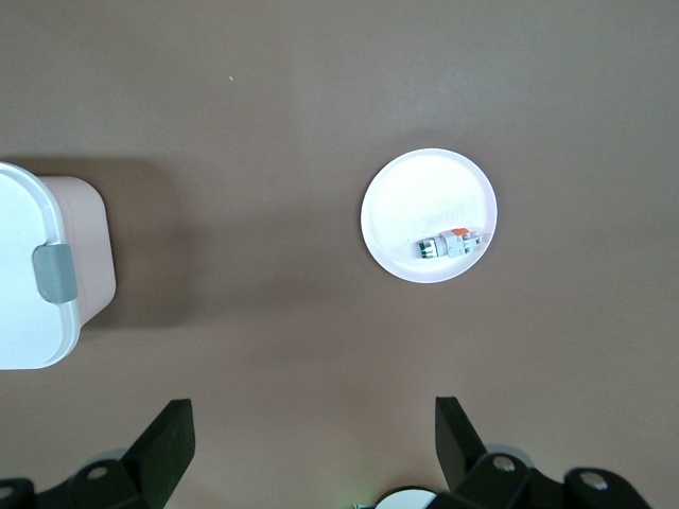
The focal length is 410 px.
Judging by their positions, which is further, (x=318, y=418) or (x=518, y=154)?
(x=318, y=418)

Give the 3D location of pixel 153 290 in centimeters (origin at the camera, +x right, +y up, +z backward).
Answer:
(-28.1, -5.1, -60.9)

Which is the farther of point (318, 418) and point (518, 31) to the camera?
point (318, 418)

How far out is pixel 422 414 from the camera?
0.654 m

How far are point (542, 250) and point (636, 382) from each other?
0.889ft

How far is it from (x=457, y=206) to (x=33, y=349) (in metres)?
0.552

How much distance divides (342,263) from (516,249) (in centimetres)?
24.9

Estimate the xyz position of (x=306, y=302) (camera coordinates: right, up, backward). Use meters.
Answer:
(-0.053, -0.069, -0.610)

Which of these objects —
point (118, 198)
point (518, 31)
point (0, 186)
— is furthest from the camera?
point (118, 198)

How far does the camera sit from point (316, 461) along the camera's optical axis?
2.230 feet

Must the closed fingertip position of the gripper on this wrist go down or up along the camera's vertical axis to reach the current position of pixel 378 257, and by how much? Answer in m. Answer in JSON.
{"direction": "up", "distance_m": 0.058}

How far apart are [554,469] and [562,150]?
51.6cm

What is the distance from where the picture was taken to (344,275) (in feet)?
1.965

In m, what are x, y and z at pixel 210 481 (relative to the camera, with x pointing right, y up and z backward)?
(-0.224, -0.386, -0.694)

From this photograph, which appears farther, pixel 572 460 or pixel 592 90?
pixel 572 460

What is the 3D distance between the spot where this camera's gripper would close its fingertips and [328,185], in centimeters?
43.3

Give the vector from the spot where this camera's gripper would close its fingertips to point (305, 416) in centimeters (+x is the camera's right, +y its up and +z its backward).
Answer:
(-4.9, -19.8, -49.5)

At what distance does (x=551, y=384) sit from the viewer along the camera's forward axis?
2.089 ft

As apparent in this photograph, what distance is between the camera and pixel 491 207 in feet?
1.844

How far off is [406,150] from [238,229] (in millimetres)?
260

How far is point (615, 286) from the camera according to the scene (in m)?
0.595

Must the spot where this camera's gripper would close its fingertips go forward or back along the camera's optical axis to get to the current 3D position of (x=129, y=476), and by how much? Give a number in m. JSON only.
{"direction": "back", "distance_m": 0.055}

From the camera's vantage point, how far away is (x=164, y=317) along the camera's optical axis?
24.42 inches

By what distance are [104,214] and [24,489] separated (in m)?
0.544

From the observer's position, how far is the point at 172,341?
2.068 feet

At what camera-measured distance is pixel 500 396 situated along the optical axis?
643 millimetres

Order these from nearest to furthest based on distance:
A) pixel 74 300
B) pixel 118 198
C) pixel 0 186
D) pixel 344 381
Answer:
pixel 0 186
pixel 74 300
pixel 118 198
pixel 344 381
